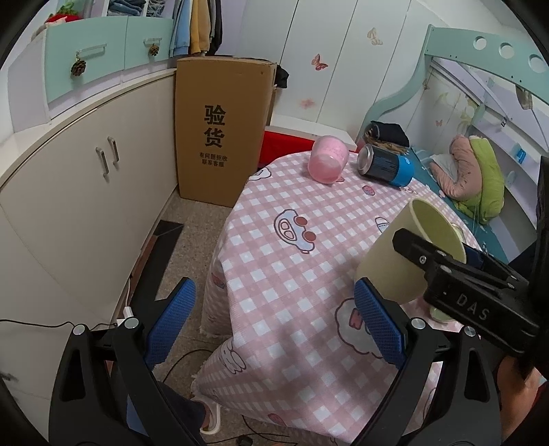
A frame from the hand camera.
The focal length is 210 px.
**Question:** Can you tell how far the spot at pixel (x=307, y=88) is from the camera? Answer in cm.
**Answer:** roughly 134.1 cm

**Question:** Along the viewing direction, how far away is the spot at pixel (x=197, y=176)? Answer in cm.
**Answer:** roughly 110.4 cm

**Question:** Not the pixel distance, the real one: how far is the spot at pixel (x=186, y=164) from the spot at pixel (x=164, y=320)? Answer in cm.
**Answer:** roughly 112.6 cm

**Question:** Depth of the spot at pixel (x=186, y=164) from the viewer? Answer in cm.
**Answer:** roughly 105.1 cm

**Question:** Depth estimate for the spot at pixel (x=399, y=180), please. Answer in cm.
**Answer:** roughly 36.3 cm

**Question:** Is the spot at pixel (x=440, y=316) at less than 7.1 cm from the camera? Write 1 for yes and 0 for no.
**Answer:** 0

